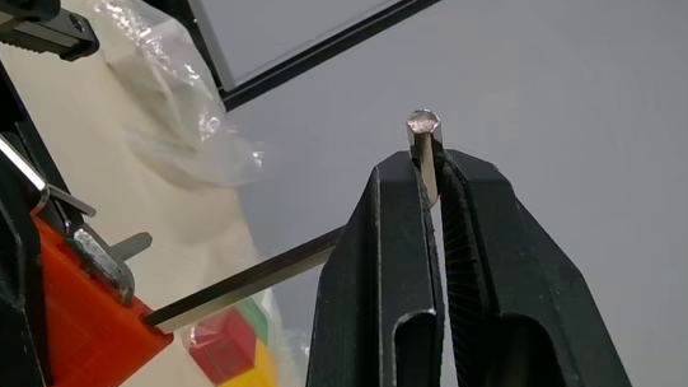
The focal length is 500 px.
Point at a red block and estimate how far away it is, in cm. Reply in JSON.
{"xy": [224, 339], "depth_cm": 38.4}
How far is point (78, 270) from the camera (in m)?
0.101
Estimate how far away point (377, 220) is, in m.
0.072
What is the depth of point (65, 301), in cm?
9.9
